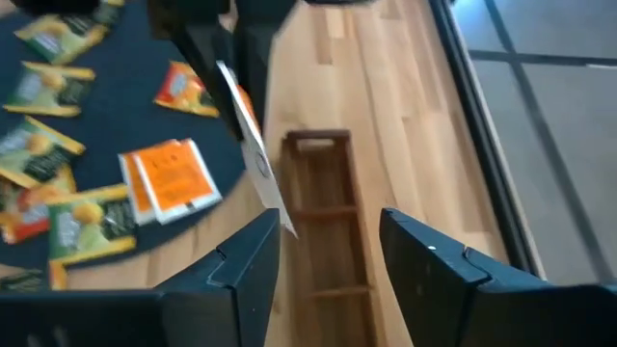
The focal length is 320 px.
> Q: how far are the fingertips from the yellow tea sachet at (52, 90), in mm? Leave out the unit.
418
